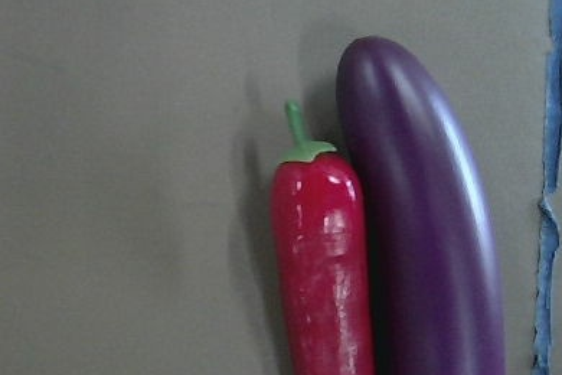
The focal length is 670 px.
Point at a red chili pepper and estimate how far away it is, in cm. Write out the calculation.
Location: (316, 202)
Edge pixels: (286, 319), (369, 312)
Span in the image = √((369 - 286)² + (319 - 312)²) = 83 px
Actual span ≈ 3.0 cm
Distance = focal length · actual span / span in the image = 670 · 3.0 / 83 = 24.2 cm
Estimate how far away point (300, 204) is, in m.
0.231
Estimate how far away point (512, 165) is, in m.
0.273
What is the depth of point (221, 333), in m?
0.255
